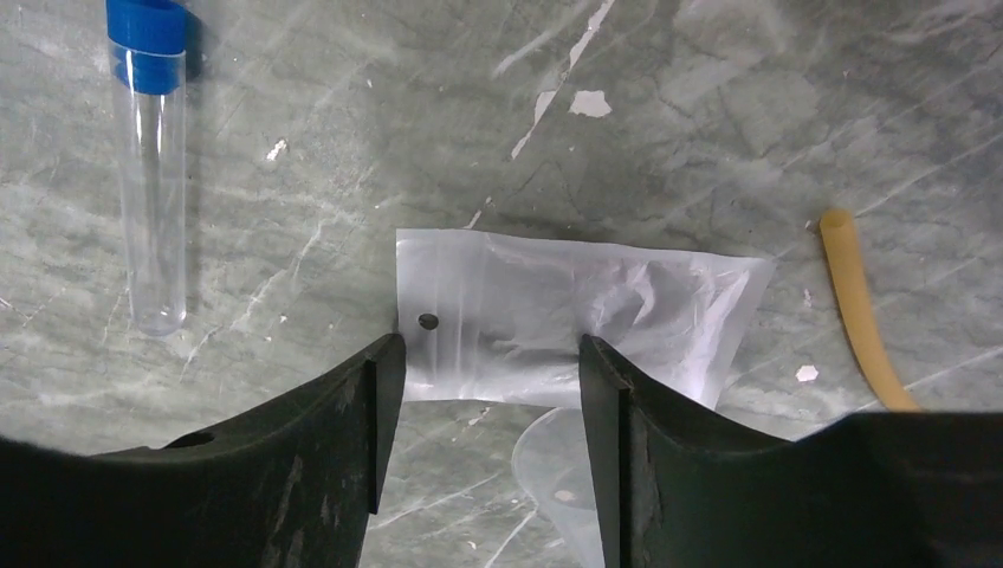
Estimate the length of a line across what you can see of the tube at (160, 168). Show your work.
Physical size ≈ 1.6 cm
Opposite edges: (118, 168), (185, 168)
Apparent size = 185 - 118 = 67 px
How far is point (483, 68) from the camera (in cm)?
11.2
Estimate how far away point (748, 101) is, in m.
0.117
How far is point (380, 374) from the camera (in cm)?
12.3
